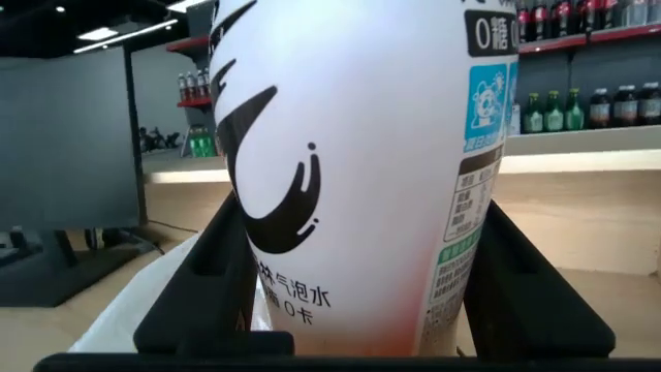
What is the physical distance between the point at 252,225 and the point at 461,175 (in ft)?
0.148

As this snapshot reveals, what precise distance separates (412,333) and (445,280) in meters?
0.015

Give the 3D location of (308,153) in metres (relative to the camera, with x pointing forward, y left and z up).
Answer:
(0.060, 0.004, 0.006)

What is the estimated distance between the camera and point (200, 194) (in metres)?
0.651

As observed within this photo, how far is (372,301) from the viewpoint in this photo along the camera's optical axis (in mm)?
73

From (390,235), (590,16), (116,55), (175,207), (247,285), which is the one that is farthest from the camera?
(590,16)

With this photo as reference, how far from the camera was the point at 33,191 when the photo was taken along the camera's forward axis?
0.572m

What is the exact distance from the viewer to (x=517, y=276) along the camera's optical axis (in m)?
0.078

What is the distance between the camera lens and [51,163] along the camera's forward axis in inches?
21.76

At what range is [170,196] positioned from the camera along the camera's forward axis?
682 millimetres

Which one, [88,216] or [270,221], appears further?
[88,216]

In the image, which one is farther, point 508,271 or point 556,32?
point 556,32

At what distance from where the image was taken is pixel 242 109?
0.063 m

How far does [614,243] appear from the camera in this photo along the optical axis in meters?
0.411

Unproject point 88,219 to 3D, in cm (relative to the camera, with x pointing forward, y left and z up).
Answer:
(56.9, 40.9, -5.4)

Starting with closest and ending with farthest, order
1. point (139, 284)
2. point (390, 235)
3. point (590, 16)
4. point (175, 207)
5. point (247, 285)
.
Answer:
1. point (390, 235)
2. point (247, 285)
3. point (139, 284)
4. point (175, 207)
5. point (590, 16)

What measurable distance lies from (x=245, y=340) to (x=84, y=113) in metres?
0.612

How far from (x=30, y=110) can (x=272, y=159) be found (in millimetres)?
689

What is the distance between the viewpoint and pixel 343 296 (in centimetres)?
7.3

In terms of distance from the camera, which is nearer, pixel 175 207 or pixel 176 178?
pixel 176 178

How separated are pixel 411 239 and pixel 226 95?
46 millimetres

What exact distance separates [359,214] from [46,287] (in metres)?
0.740

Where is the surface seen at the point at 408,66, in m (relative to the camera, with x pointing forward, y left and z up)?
(0.053, -0.012, 0.019)
